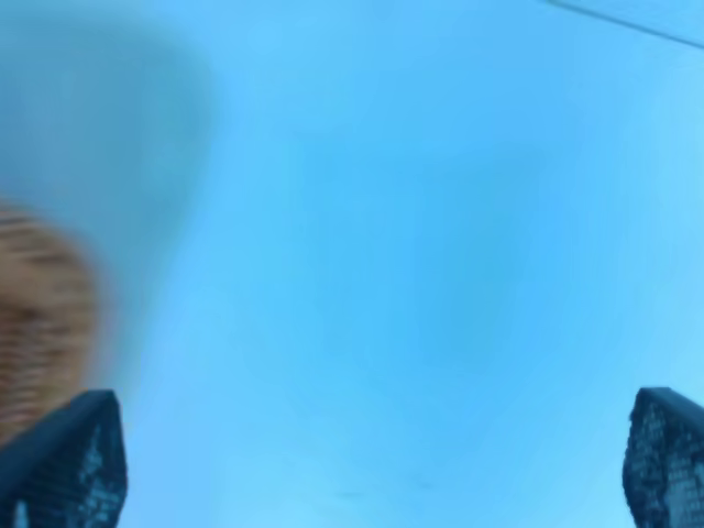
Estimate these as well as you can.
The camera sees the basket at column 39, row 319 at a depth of 291 mm.
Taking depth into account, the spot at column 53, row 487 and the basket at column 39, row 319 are 209 mm apart.
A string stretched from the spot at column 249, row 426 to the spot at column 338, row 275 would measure 83 mm.
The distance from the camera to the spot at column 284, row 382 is 317 mm.
